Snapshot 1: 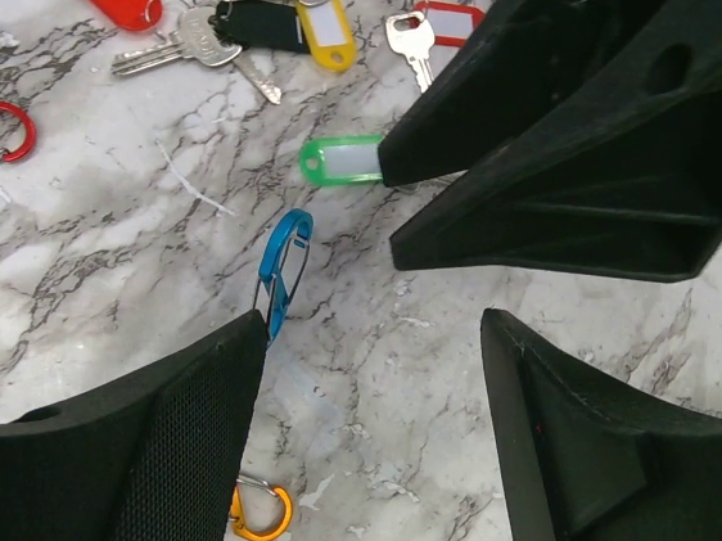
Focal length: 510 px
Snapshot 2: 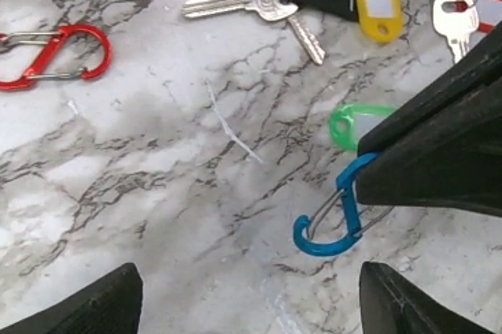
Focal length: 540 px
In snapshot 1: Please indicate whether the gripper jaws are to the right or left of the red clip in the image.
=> right
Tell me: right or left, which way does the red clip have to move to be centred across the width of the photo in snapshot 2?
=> right
